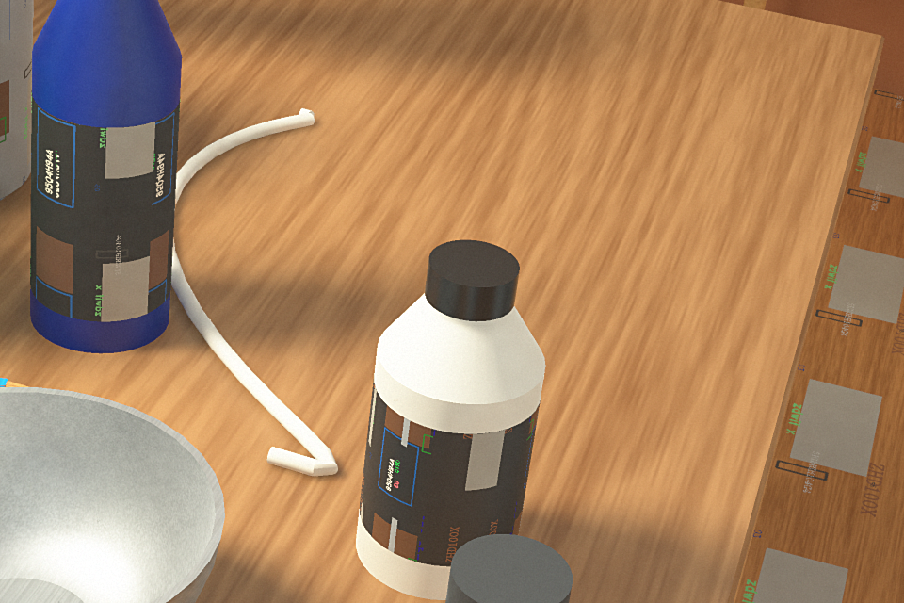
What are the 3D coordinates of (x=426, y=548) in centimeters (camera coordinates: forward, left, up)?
(71.5, 0.9, -8.4)

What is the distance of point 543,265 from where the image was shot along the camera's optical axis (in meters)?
0.928

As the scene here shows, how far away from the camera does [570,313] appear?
0.896 metres

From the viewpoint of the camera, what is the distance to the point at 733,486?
0.802 metres

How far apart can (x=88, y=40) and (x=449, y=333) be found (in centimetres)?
18.8

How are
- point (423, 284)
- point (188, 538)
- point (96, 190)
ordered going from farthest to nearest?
point (423, 284) > point (96, 190) > point (188, 538)

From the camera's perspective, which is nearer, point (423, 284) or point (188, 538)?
point (188, 538)

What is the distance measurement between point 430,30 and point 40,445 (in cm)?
46.9

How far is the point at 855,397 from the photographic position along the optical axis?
88.00 inches

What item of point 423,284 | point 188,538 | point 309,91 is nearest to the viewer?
point 188,538

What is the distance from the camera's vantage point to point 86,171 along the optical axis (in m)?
0.787

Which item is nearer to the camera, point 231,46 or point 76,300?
point 76,300

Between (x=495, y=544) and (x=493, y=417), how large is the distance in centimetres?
16.8

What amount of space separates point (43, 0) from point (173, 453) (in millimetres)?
470

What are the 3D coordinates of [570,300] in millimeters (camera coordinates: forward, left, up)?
(905, -51, 1)

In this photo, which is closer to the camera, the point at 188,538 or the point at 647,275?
the point at 188,538

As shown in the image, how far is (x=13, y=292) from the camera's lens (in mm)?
861

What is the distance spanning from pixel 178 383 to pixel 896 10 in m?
2.187

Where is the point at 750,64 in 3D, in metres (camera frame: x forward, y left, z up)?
(1.133, -0.161, 0.127)

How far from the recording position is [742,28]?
1.173m

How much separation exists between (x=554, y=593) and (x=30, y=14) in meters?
0.474

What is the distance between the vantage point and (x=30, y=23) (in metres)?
0.894

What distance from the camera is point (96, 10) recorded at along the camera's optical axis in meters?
0.765
